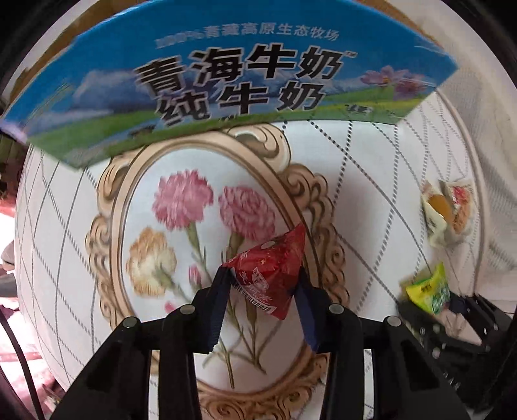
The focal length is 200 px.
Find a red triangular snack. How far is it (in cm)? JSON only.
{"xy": [273, 275], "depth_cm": 10.1}
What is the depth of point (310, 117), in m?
0.148
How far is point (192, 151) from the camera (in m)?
0.144
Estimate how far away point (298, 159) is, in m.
0.149
